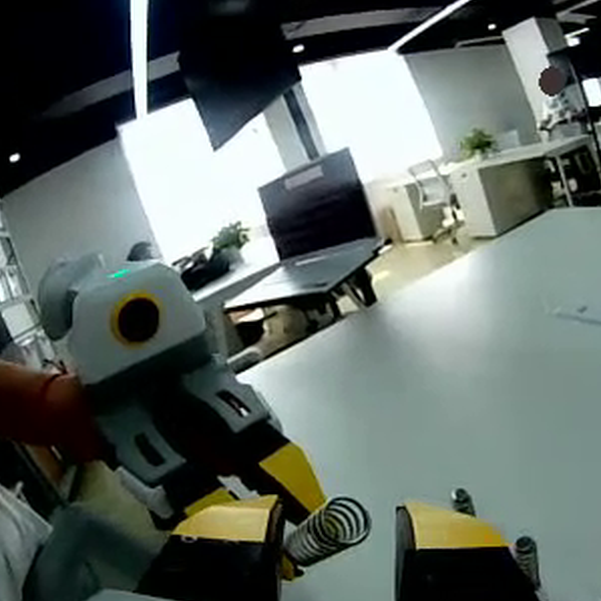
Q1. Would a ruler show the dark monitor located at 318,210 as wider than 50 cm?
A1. no

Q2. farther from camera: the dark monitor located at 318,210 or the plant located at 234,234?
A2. plant

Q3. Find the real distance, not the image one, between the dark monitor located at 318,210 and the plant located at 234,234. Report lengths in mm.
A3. 2363

